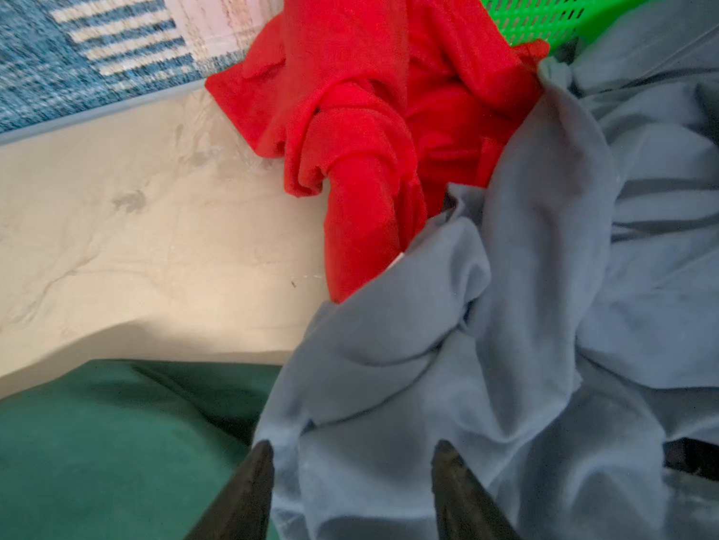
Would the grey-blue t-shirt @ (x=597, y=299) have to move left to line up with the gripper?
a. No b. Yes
b. Yes
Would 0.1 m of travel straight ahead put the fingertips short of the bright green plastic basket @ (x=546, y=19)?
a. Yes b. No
a. Yes
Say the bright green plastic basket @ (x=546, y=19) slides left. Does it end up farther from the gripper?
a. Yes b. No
b. No
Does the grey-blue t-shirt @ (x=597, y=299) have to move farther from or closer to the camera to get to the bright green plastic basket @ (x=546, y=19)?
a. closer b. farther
b. farther
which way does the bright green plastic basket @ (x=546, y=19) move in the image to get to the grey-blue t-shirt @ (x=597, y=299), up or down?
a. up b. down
b. down
